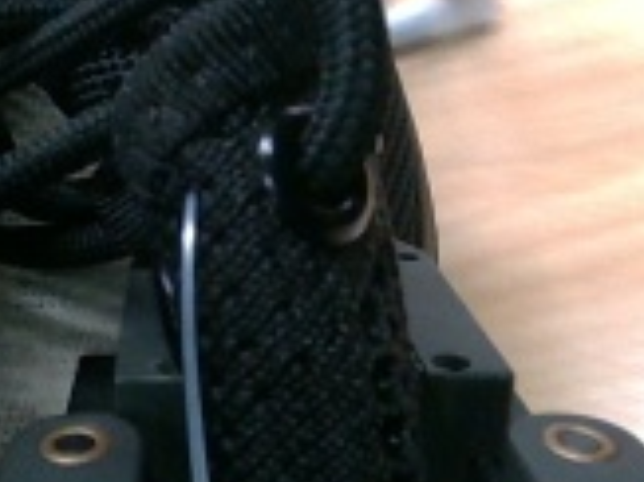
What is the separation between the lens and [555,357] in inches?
7.08

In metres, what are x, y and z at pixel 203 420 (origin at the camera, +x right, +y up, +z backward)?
(-0.010, -0.015, -0.071)

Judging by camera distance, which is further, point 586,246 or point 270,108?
point 586,246

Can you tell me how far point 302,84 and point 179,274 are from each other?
2.0cm

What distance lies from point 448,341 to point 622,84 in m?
0.148

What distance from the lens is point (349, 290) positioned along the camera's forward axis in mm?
74

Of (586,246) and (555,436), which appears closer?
(555,436)

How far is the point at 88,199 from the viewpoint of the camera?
9.7 cm

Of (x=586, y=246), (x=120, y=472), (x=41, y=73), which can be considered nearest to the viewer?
(x=120, y=472)

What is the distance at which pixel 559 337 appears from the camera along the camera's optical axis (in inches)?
7.17

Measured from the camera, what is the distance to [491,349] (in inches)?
3.29

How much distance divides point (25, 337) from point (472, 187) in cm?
13.7

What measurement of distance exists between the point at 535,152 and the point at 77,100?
140 mm

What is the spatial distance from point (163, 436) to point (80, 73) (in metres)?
0.044

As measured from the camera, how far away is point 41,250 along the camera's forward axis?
0.318 feet

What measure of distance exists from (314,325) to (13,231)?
0.043 m

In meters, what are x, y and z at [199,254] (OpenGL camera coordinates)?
(-0.011, -0.001, -0.073)

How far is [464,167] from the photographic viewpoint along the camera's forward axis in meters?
0.221

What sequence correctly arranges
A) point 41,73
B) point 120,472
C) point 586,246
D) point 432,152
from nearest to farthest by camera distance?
point 120,472 < point 41,73 < point 586,246 < point 432,152

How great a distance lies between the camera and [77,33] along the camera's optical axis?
0.092 m

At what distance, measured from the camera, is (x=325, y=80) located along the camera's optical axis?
75 millimetres

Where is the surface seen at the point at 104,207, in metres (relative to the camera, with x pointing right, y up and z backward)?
(-0.025, 0.004, -0.098)

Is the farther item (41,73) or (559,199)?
(559,199)
